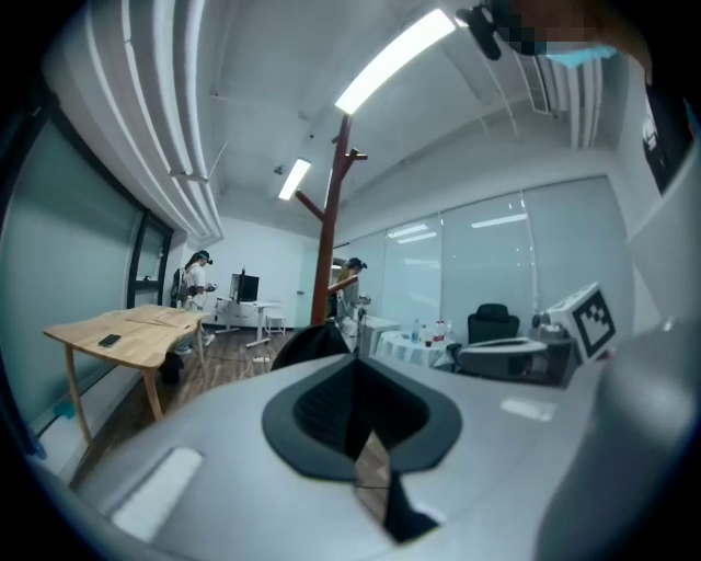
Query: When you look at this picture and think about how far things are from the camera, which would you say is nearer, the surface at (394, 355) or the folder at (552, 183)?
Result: I can't find the folder in this picture.
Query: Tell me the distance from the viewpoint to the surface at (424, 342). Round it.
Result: Approximately 5 ft.
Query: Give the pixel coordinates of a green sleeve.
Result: The camera can't see the green sleeve from here.
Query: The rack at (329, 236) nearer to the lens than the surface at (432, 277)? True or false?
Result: True.
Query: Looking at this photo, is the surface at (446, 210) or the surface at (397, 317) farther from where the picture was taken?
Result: the surface at (397, 317)
